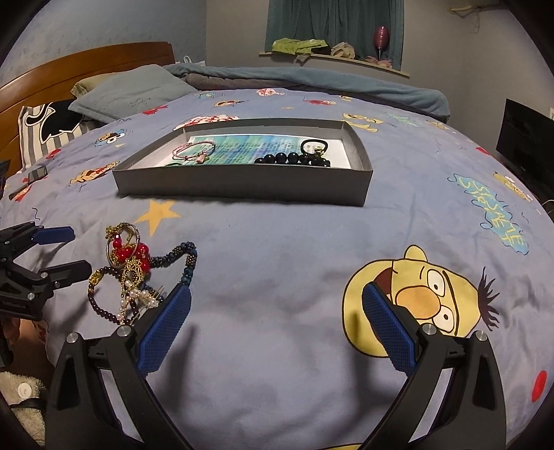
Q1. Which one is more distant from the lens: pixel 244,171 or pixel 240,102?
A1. pixel 240,102

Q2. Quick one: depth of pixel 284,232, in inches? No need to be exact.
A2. 6 inches

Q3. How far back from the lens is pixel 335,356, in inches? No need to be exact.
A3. 4 inches

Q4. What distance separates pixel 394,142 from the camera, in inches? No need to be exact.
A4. 14 inches

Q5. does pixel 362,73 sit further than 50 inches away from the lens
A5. yes

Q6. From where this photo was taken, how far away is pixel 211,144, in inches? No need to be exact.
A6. 13 inches

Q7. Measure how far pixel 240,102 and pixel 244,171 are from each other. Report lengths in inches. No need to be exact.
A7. 25 inches

